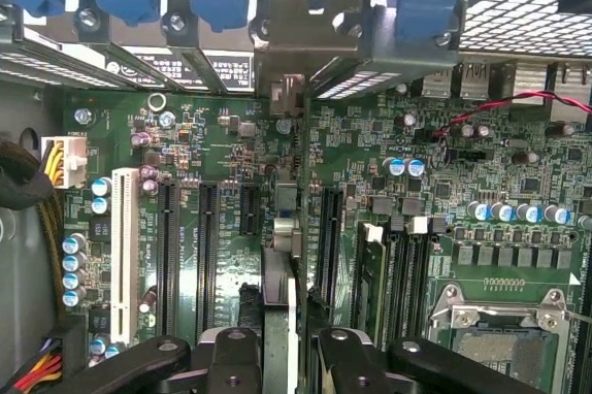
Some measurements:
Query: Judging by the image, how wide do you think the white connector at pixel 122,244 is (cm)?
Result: 1.3 centimetres
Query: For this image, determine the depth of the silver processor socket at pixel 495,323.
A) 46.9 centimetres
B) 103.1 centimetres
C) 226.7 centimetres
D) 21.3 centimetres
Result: D) 21.3 centimetres
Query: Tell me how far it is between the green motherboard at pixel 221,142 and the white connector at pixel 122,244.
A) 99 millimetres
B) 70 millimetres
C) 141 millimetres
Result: B) 70 millimetres
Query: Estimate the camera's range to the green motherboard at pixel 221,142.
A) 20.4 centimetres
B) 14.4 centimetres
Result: A) 20.4 centimetres
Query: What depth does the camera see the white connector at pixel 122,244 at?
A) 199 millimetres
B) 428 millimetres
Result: A) 199 millimetres
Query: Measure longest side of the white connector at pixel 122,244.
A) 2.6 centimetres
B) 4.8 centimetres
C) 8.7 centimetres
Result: C) 8.7 centimetres
